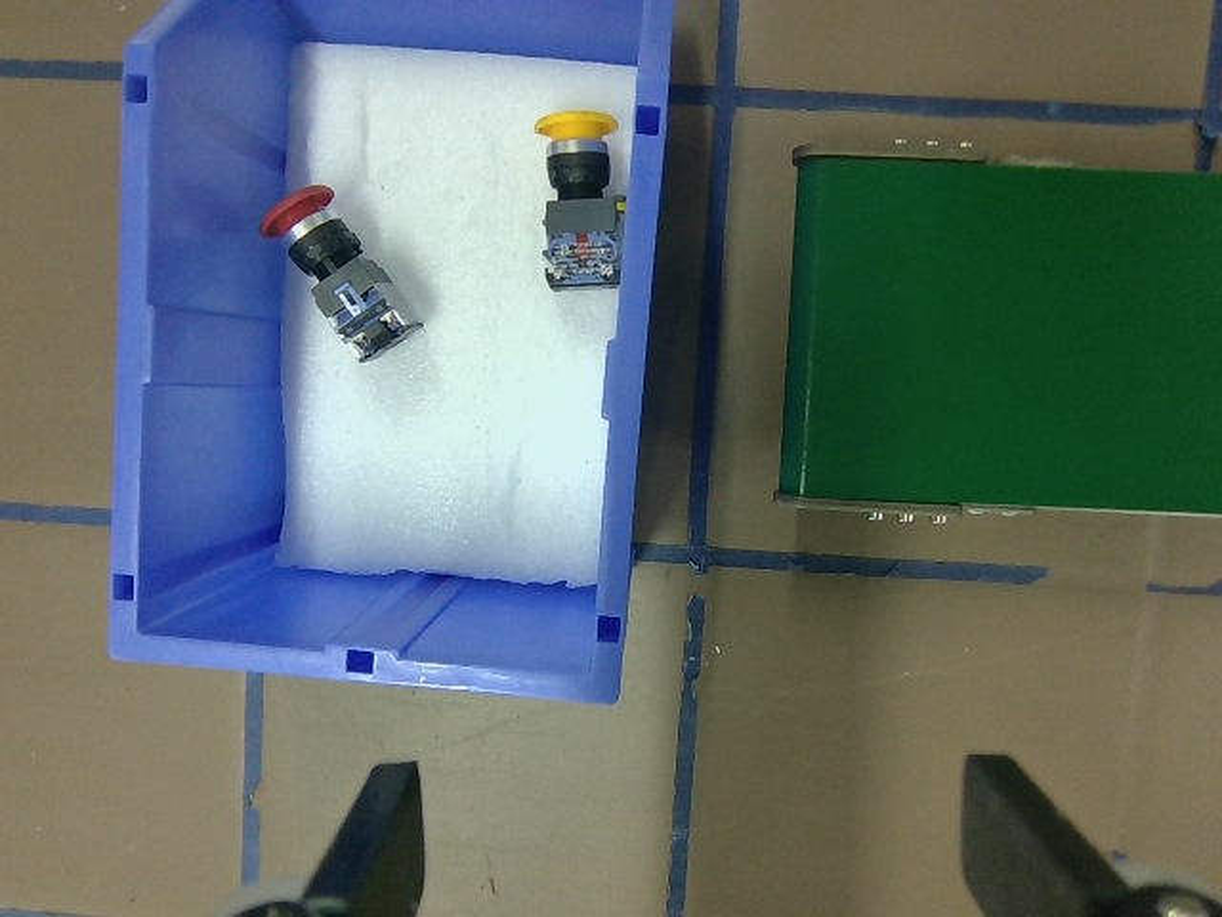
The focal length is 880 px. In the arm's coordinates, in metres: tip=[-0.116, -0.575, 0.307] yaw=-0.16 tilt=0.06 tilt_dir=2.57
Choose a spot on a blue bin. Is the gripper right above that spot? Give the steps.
Blue bin: pixel (201, 597)
Spot straight below the gripper: (670, 521)
Offset right in the picture ≈ -0.204 m
Offset up in the picture ≈ -0.019 m
Picture right, in the arm's axes = (cos(yaw), sin(yaw)) = (cos(-0.16), sin(-0.16)) = (0.987, -0.159)
Picture up, in the arm's axes = (-sin(yaw), cos(yaw)) = (0.159, 0.987)
Move = offset right × picture right + offset up × picture up = -0.204 × (0.987, -0.159) + (-0.019) × (0.159, 0.987) = (-0.204, 0.014) m
Target = tip + move = (-0.116, -0.575) + (-0.204, 0.014) = (-0.320, -0.561) m
Distance to move = √((-0.204)² + 0.014²) = 0.204 m
Lined up (within 0.02 m)? 0.204 ≥ 0.02, so no
